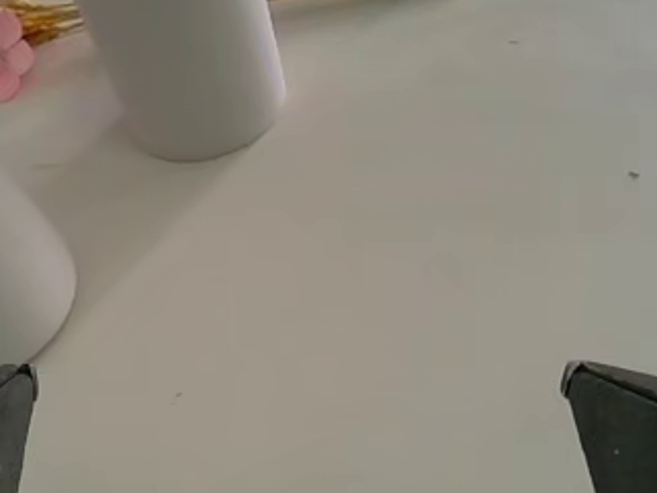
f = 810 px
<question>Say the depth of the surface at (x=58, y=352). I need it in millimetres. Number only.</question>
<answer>303</answer>
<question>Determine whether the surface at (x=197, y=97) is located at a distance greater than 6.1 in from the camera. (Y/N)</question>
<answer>Y.</answer>
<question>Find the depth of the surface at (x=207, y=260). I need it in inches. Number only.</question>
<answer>12.7</answer>
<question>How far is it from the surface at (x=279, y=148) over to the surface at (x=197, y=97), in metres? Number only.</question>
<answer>0.043</answer>
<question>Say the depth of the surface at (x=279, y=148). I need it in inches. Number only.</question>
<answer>14.2</answer>
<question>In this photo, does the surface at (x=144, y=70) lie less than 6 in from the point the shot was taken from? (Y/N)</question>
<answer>N.</answer>
